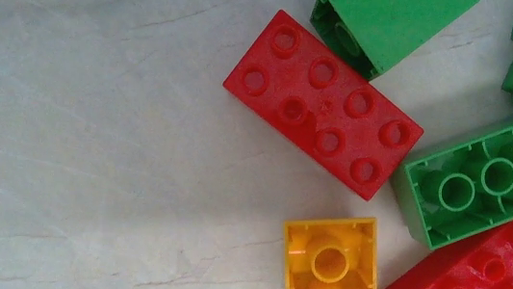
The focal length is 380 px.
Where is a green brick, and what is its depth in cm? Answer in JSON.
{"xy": [461, 189], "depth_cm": 13.3}
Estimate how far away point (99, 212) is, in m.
0.144
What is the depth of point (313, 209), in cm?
15.0
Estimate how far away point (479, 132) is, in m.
0.144
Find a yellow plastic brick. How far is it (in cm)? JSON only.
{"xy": [329, 251], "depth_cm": 13.7}
